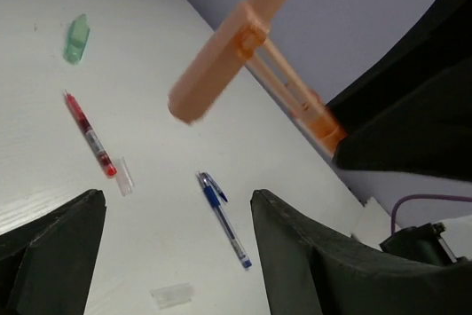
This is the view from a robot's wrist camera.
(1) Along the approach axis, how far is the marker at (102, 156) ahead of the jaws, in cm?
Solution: approx. 15.9 centimeters
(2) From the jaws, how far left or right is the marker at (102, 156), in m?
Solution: 0.090 meters to the left
